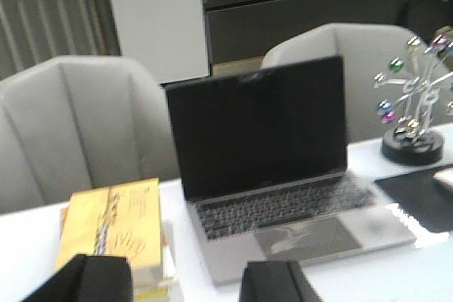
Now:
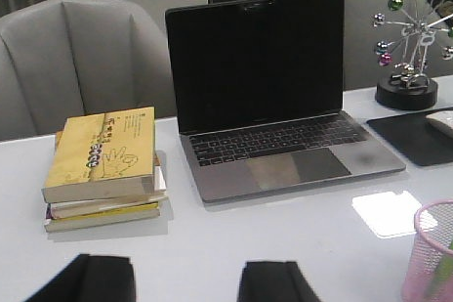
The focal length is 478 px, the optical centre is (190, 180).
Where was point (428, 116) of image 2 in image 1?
[435, 175]
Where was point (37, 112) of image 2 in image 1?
[41, 174]
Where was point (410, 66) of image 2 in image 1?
[414, 122]
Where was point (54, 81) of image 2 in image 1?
[56, 140]
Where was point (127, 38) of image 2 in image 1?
[127, 96]
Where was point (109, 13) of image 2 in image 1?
[108, 72]
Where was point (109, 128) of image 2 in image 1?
[114, 206]
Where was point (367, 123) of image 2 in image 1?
[375, 183]
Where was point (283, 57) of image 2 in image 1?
[286, 121]
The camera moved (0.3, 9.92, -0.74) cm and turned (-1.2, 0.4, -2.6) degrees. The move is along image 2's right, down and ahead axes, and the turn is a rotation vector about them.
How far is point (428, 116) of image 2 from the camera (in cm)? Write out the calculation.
Match in image 1: (435, 175)
Lens distortion: small
Without the rotation = (435, 175) rotated by (1.2, -0.4, 2.6) degrees = (431, 176)
Disparity in y = 176 − 116 = 60 px
Pixels from centre = 176 − 180 = -4 px
Depth = (focal length × move down − pixels from centre × move ahead) / disparity = (478 × 9.92 − (-4) × (-0.74)) / 60 = (4741.76 − 2.96) / 60 = 4738.8 / 60 = 79.0 cm
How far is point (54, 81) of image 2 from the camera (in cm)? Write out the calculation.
Match in image 1: (56, 140)
Lens distortion: small
Without the rotation = (56, 140) rotated by (1.2, -0.4, 2.6) degrees = (54, 124)
Disparity in y = 124 − 81 = 43 px
Pixels from centre = 124 − 180 = -56 px
Depth = (focal length × move down − pixels from centre × move ahead) / disparity = (478 × 9.92 − (-56) × (-0.74)) / 43 = (4741.76 − 41.44) / 43 = 4700.32 / 43 = 109.3 cm
